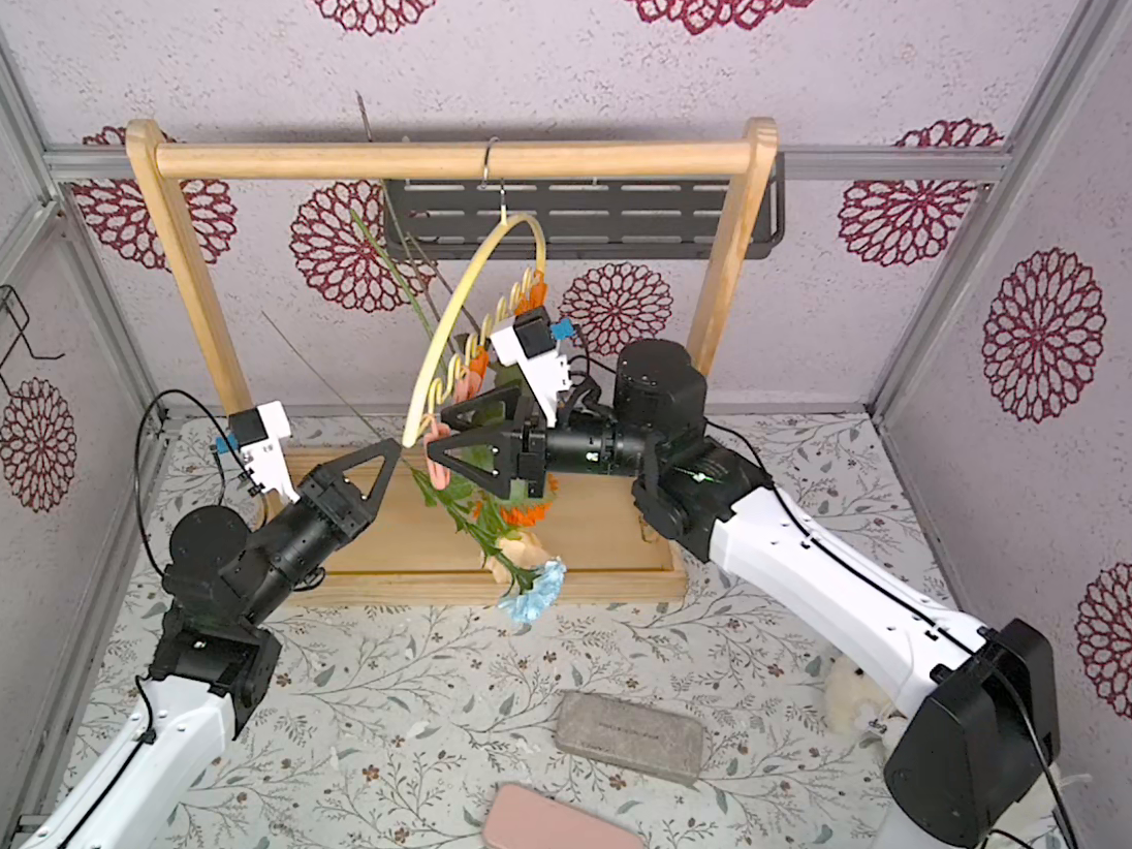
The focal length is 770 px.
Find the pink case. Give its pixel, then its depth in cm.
(572, 846), 80.7 cm
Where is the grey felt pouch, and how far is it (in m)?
(659, 744), 0.861 m
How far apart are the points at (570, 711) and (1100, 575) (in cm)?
60.5
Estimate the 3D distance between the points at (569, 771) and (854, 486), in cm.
61.1
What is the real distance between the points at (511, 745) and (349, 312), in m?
0.652
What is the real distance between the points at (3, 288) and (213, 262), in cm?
28.6
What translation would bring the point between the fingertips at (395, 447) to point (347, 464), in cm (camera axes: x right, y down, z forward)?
-3.9, 1.6, -2.9
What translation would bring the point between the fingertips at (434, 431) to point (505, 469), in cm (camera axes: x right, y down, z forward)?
6.2, 3.5, -4.5
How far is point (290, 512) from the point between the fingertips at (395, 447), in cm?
11.6
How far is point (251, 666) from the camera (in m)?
0.593
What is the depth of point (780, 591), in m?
0.560
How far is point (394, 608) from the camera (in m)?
1.006
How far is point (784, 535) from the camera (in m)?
0.550
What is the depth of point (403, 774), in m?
0.875
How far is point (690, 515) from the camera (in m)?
0.594
